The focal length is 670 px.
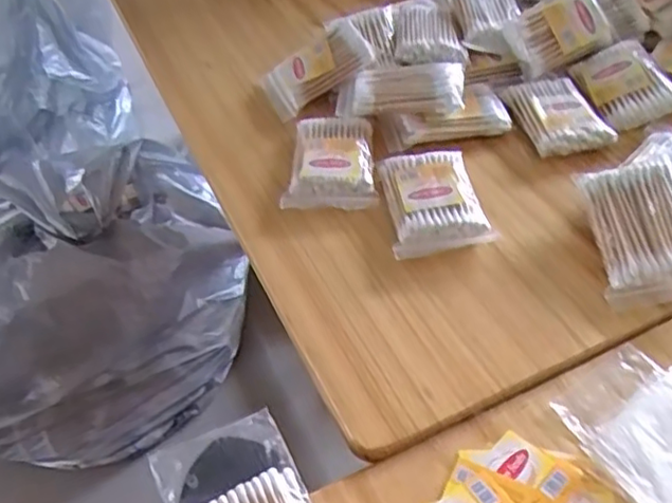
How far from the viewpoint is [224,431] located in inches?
13.96

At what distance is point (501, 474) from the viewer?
1.080 feet

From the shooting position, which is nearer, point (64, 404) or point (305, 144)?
point (305, 144)

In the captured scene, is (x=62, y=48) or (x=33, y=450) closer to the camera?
(x=33, y=450)

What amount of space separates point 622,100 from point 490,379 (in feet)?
0.825

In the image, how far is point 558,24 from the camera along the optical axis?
513 mm

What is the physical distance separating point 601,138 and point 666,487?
0.252 m

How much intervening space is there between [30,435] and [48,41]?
2.386ft

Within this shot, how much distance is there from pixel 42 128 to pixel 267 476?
3.693 feet

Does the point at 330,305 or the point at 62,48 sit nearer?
the point at 330,305

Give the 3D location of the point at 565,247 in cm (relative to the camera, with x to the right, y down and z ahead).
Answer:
(14.2, -0.2, 41.5)

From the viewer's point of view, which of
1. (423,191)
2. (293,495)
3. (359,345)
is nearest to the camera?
(293,495)

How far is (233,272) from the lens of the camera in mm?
996

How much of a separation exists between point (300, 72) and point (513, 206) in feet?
0.683

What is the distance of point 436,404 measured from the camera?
0.352 metres

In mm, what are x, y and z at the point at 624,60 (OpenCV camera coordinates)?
(217, -143, 502)

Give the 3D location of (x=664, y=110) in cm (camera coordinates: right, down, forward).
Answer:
(23.7, -10.2, 48.3)

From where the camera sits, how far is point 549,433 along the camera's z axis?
34.1cm

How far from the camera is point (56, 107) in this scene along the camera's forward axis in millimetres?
1247

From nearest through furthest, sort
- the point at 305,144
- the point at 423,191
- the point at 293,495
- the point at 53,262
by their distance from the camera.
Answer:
the point at 293,495 < the point at 423,191 < the point at 305,144 < the point at 53,262

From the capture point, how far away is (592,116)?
1.568ft

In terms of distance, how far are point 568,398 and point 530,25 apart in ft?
0.984

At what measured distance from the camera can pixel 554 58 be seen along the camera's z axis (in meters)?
0.515
